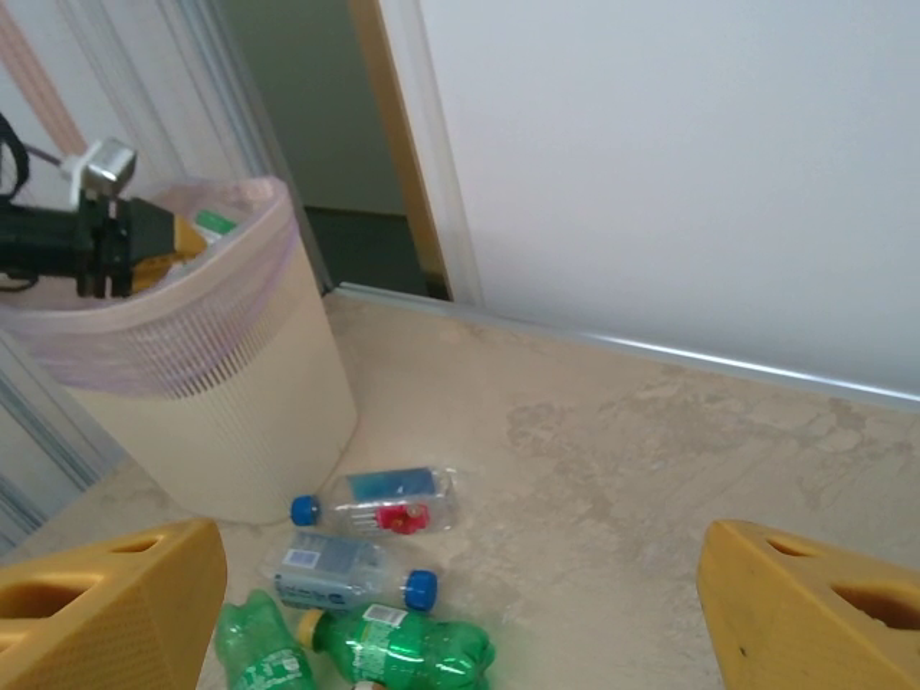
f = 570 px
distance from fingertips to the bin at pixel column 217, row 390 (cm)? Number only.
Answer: 42.9
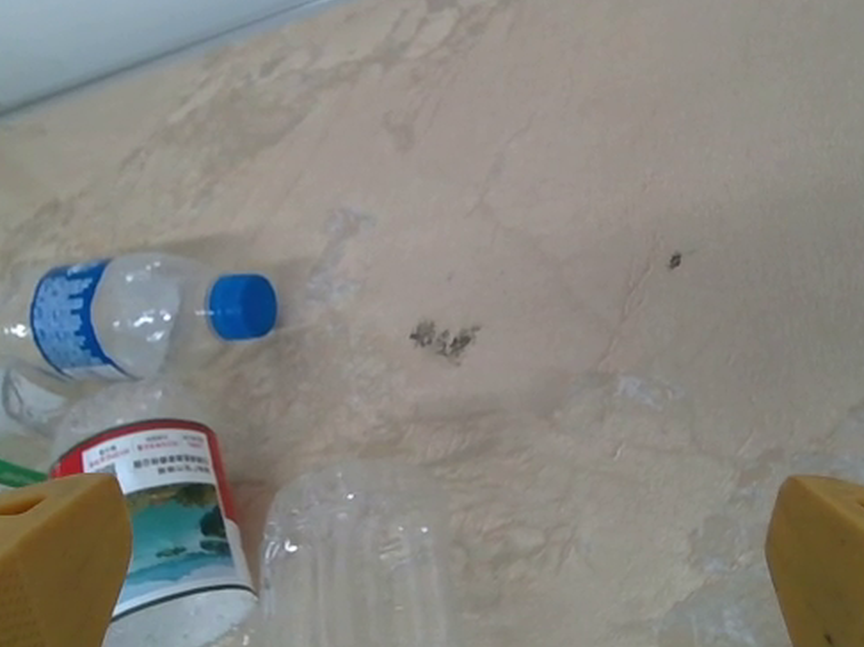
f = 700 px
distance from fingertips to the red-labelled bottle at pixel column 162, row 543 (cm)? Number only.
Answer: 17.8
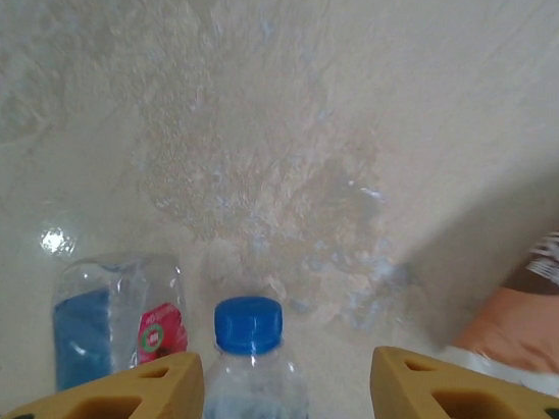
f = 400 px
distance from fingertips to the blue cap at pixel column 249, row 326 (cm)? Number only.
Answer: 8.6
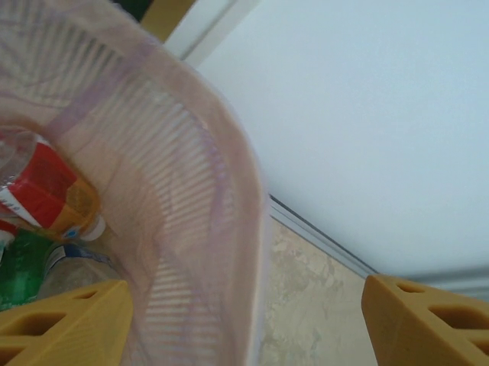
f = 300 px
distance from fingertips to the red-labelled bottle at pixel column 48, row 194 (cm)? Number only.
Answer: 18.6
